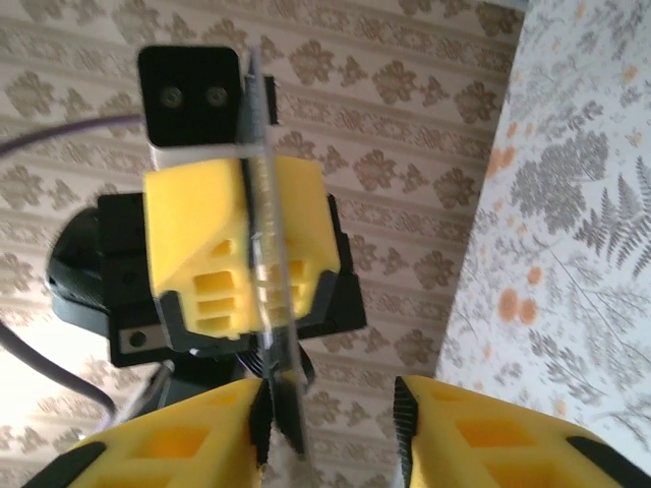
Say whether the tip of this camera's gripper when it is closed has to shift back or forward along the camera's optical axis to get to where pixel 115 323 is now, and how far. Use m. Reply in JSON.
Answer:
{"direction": "forward", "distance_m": 0.057}

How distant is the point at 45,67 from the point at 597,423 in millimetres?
808

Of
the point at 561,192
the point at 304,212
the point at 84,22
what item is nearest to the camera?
the point at 304,212

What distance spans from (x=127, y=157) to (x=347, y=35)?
1.283 ft

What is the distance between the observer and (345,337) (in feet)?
2.234

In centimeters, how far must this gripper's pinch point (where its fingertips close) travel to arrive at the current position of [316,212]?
4.6

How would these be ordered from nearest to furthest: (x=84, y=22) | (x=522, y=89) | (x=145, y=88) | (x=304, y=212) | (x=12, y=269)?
(x=304, y=212) < (x=145, y=88) < (x=522, y=89) < (x=84, y=22) < (x=12, y=269)

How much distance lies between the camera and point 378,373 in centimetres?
69.4

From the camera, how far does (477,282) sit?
21.80 inches

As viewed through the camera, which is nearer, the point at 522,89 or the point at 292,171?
the point at 292,171

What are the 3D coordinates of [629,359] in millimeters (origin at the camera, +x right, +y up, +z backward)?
(226, -87, -295)

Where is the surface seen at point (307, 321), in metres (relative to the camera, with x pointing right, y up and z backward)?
(-0.007, -0.027, -0.136)

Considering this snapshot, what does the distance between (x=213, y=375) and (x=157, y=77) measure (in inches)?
6.59

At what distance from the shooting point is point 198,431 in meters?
0.069

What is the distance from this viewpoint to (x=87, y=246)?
217 millimetres

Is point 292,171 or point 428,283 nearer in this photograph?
point 292,171

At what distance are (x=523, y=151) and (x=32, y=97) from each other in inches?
27.92

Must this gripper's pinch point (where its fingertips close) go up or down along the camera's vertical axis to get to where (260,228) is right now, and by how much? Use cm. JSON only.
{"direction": "up", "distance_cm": 3.9}

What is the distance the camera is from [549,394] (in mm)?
369

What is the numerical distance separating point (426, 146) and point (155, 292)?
23.99 inches

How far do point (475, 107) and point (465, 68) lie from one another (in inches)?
2.48

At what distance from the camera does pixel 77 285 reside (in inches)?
8.61

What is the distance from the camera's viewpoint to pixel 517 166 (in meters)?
0.505

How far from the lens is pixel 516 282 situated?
1.504ft

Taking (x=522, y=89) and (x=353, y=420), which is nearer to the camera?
(x=522, y=89)

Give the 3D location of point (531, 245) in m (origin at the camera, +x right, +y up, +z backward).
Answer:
(0.228, -0.002, -0.443)

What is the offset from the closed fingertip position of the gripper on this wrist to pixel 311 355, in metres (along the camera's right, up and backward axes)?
(-0.030, -0.156, -0.587)
